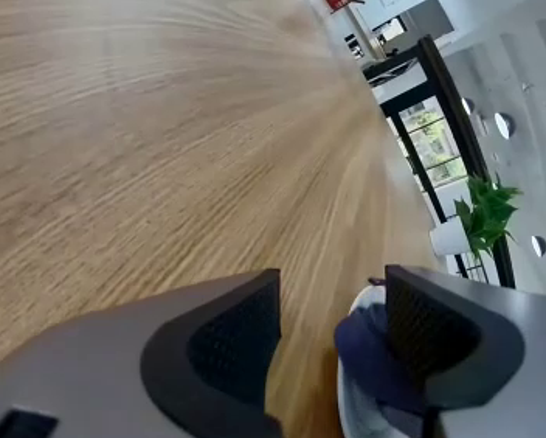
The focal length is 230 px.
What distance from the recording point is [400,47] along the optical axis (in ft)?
11.908

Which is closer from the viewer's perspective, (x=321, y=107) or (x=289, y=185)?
(x=289, y=185)

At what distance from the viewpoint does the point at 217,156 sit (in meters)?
0.131

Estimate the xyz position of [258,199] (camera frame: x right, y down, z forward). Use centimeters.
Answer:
(-0.9, -1.2, 14.7)

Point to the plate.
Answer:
(362, 424)

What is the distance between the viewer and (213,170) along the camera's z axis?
127 millimetres

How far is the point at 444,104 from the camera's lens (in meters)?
0.596

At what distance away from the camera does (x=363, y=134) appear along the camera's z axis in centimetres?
36.4

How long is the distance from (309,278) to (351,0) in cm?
56.6

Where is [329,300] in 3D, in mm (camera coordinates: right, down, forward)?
(39, 61, 171)

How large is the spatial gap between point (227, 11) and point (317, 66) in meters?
0.176

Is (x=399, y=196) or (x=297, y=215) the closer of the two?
(x=297, y=215)

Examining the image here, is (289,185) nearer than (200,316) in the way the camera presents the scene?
No

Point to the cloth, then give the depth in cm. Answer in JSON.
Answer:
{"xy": [369, 353], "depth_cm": 11.2}

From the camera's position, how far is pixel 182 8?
4.86 inches

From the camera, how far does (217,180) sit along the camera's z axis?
128 mm

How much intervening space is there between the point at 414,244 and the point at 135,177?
1.527ft

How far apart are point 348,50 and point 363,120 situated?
30.8 cm

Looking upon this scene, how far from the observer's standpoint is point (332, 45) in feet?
1.324
